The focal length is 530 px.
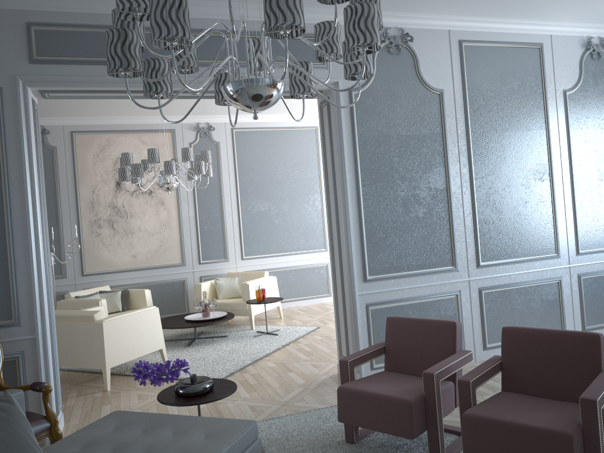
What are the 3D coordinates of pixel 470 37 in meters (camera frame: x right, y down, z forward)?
(1.37, -1.53, 4.25)

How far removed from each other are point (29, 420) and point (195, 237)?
4.45 m

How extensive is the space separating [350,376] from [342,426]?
17.6 inches

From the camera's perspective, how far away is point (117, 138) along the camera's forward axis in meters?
6.82

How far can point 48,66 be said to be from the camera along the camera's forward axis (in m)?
3.25

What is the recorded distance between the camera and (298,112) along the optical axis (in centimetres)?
736

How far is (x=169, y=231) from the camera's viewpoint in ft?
23.0

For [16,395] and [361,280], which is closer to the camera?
[16,395]

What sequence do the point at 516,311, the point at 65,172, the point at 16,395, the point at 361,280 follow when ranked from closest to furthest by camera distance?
the point at 16,395
the point at 361,280
the point at 516,311
the point at 65,172

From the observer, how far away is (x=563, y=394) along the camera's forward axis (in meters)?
2.43

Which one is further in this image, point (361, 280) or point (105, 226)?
point (105, 226)

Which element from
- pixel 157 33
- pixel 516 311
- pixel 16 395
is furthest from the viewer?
pixel 516 311

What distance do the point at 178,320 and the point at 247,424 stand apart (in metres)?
3.67

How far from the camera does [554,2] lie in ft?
13.1

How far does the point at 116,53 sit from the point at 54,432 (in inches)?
83.5

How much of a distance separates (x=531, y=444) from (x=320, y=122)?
272 cm

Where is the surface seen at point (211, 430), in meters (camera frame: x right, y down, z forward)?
(-0.39, 0.88, 2.30)

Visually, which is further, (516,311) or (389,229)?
(516,311)

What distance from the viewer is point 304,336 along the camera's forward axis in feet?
18.5

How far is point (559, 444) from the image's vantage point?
6.63ft

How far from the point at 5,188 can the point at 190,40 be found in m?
2.21

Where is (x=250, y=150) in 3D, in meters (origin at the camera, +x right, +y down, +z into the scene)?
(-0.72, -1.06, 7.38)

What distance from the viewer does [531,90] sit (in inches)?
175
